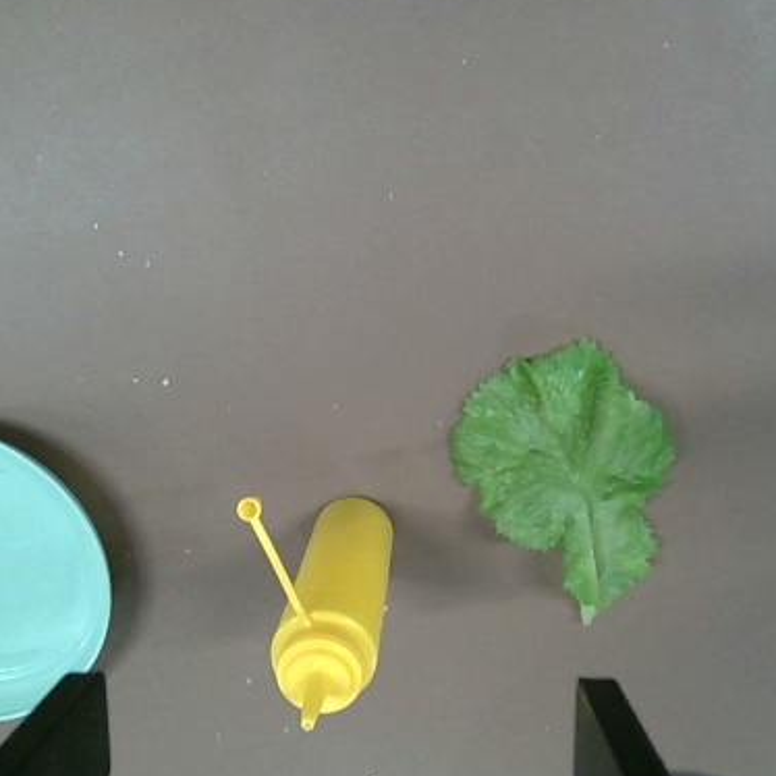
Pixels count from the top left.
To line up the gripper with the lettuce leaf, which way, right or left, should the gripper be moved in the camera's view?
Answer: right
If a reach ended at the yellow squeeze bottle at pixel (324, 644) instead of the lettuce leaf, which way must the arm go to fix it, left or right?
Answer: right
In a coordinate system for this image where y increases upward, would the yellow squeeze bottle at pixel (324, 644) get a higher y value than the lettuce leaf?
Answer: no
